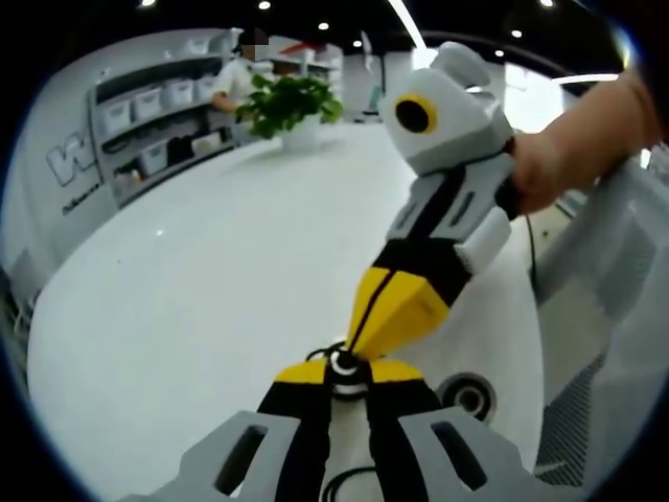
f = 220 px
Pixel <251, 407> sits 0.114 m from the camera.
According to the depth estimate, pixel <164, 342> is 0.148 m from the camera.
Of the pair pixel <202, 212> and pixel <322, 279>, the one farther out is pixel <202, 212>.
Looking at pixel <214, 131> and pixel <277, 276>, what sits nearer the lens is pixel <277, 276>.
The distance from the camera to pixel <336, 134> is 0.971 m.
